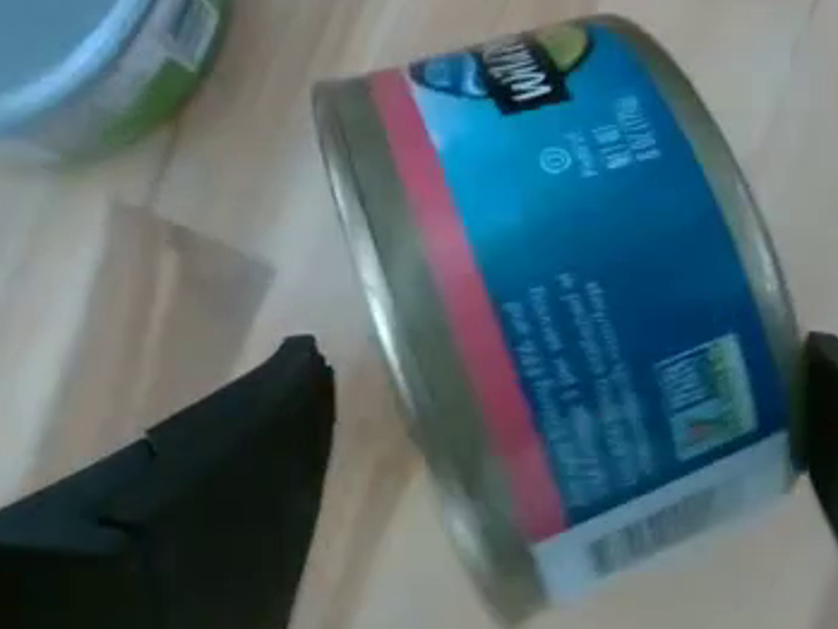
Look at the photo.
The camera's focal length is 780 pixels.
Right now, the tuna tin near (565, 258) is 31 mm from the gripper tips.
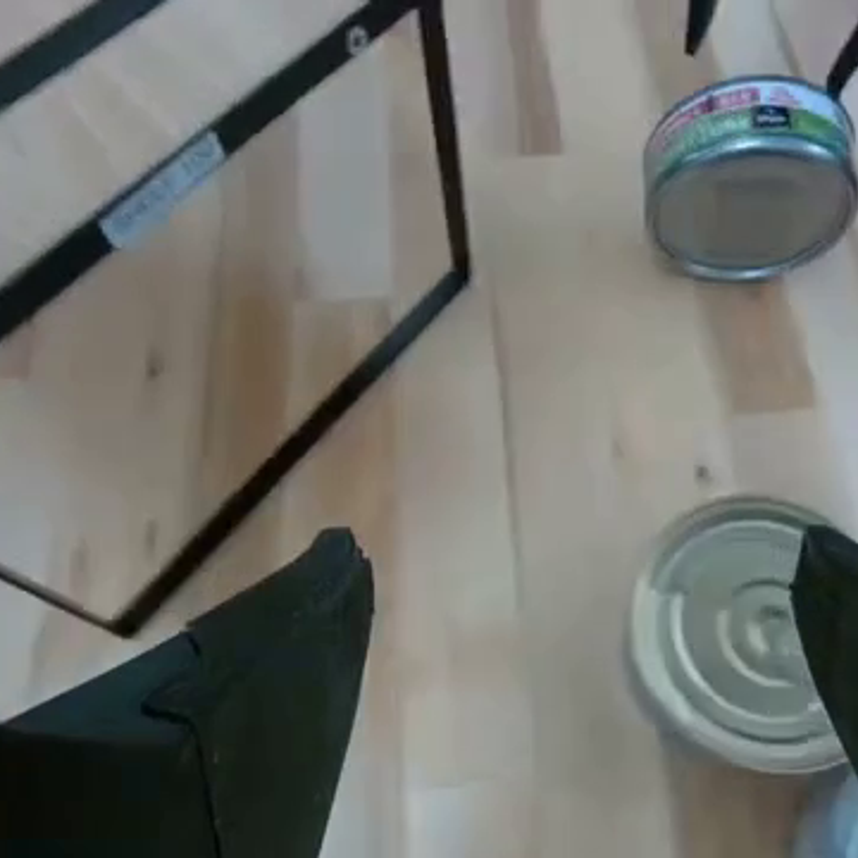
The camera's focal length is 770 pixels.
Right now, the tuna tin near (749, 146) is 224 mm from the gripper tips.
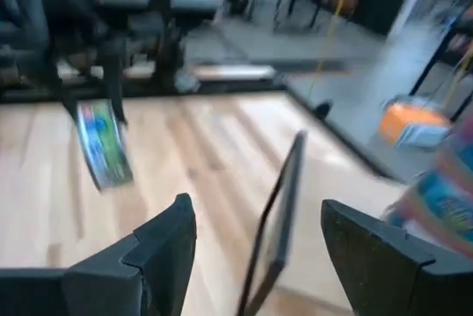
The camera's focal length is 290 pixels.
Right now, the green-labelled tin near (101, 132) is 217 mm from the gripper tips.
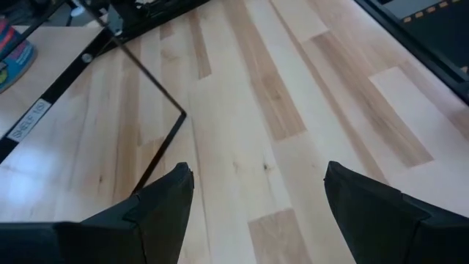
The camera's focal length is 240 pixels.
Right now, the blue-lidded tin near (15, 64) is 253 mm from the gripper tips.
